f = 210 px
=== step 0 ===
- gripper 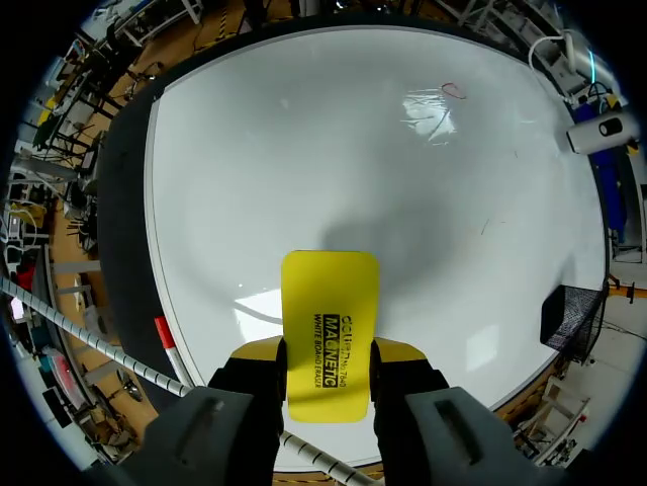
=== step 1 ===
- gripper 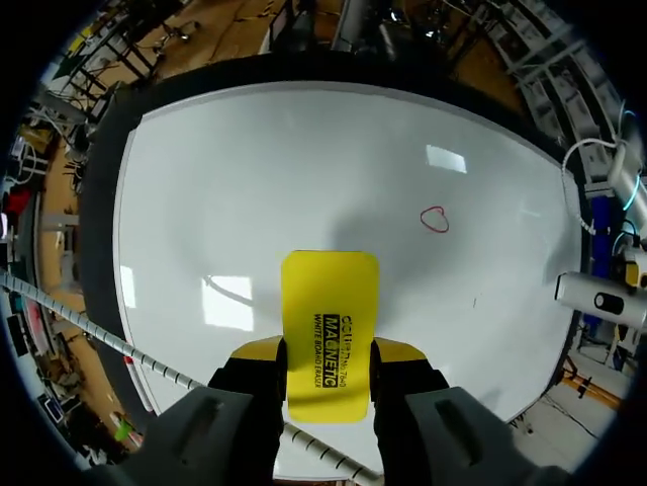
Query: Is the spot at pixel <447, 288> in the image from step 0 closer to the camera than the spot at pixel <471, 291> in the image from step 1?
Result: Yes
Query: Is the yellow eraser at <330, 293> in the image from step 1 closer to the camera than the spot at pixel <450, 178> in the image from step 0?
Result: Yes
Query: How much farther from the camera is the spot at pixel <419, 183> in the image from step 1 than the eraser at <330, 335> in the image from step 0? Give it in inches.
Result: 3.8 in
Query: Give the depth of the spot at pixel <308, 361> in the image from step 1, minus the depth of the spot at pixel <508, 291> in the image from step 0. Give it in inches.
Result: -3.0 in
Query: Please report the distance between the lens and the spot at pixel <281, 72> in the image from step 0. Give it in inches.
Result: Around 6.9 in
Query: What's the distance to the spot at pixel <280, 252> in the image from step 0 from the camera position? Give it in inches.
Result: Around 6.9 in
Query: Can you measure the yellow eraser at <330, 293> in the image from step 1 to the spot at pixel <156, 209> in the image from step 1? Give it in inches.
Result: Around 8.5 in
